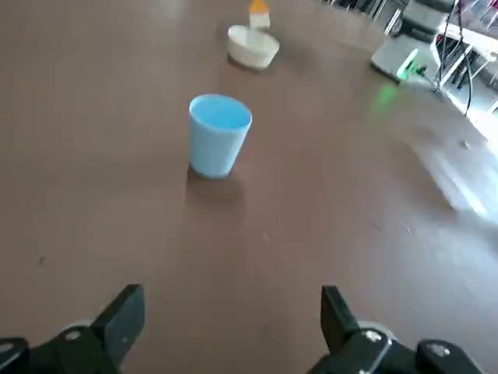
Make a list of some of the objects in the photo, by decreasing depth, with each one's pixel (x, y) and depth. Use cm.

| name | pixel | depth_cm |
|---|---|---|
| white bowl | [252, 48] | 62.4 |
| light blue cup | [219, 125] | 40.3 |

